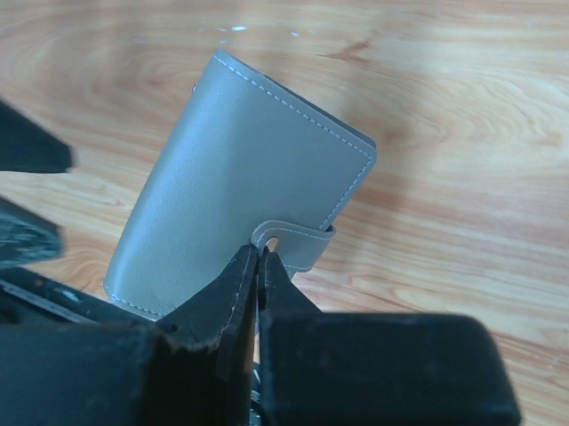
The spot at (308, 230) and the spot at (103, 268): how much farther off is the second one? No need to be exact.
0.15 m
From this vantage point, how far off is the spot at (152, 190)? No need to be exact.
0.14 m
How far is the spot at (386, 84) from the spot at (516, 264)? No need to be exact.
0.12 m
